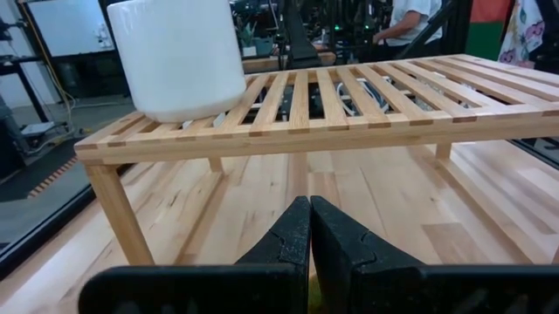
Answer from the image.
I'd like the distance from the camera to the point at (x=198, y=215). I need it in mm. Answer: 424 millimetres
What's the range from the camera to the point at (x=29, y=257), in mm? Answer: 379 millimetres
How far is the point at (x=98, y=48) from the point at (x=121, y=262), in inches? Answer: 147.9 inches
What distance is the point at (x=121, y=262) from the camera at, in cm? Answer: 35.4 centimetres
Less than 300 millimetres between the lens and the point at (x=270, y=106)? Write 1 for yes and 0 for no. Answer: 1
